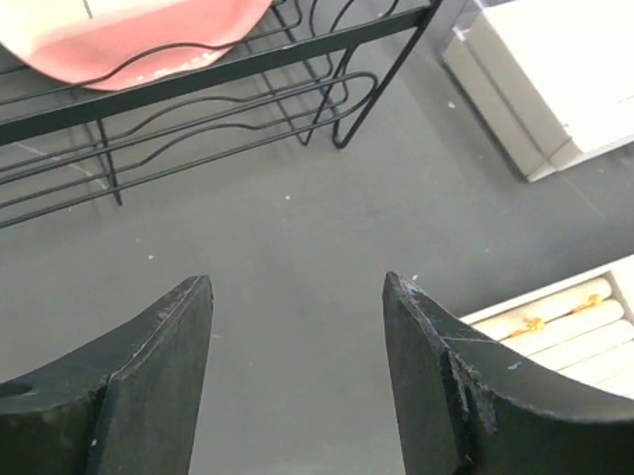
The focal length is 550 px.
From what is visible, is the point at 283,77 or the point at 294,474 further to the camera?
the point at 283,77

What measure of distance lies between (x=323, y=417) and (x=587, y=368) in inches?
7.14

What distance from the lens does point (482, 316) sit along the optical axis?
1.197 feet

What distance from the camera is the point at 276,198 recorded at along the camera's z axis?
39.2cm

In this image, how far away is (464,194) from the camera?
1.396 ft

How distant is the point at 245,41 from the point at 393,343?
33.8 centimetres

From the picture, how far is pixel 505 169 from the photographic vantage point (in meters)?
0.44

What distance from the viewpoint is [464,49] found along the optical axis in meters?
0.44

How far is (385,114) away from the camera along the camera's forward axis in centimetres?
43.9

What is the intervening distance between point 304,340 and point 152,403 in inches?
10.56

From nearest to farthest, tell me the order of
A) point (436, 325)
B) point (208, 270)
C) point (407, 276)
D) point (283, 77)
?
1. point (436, 325)
2. point (208, 270)
3. point (407, 276)
4. point (283, 77)

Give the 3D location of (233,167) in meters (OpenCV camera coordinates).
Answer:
(-0.061, -0.051, 0.394)

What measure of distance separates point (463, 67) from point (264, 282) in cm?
24.5

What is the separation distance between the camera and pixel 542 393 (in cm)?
7.3

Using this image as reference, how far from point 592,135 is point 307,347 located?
0.25 meters

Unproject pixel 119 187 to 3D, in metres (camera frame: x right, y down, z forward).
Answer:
(-0.128, -0.033, 0.346)

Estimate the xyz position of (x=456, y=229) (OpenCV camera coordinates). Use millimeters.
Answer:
(104, -7, 412)

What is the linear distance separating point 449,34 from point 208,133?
217 mm

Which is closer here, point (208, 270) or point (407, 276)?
point (208, 270)

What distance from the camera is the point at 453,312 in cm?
38.6

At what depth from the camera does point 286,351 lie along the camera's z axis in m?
0.35

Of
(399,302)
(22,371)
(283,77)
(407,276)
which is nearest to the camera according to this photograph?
(399,302)

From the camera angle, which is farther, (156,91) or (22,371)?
(22,371)
